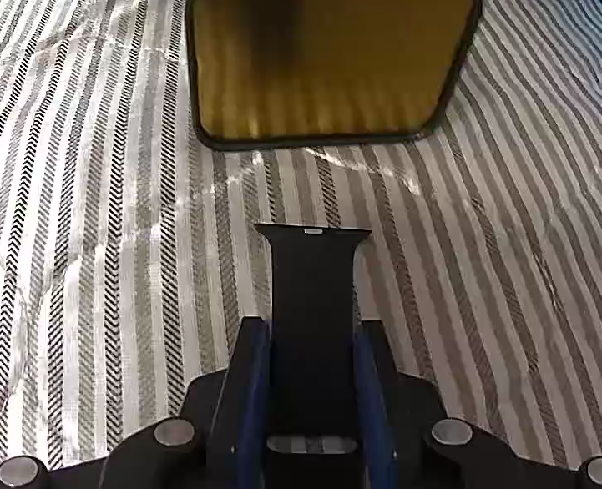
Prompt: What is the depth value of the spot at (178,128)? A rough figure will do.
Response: 16 centimeters.

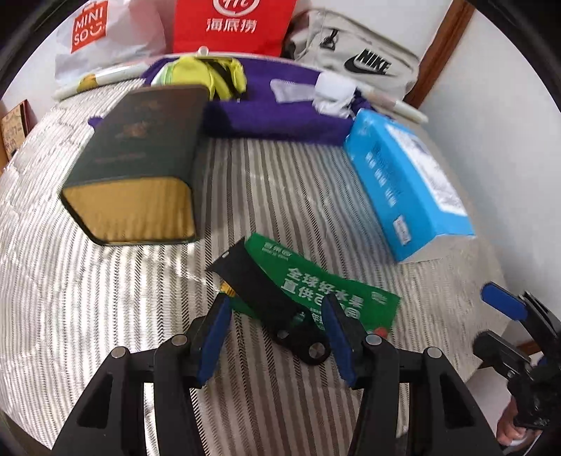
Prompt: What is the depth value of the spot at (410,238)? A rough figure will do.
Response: 15 centimeters.

